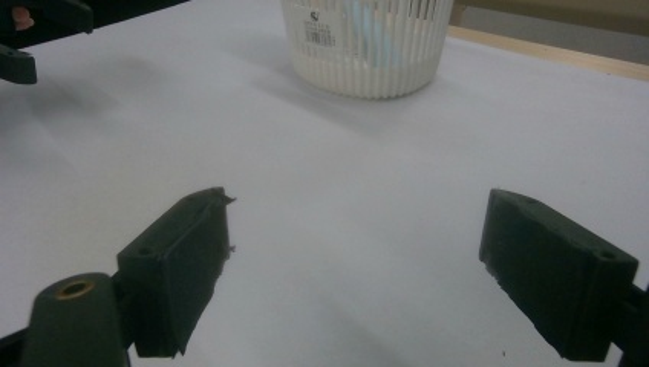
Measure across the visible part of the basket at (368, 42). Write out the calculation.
True size ~ 13.2 cm
Edge pixels: (291, 49), (441, 49)
Apparent size = 441 - 291 = 150 px
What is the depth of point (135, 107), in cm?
31.2
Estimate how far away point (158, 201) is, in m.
0.221
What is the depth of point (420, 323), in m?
0.155
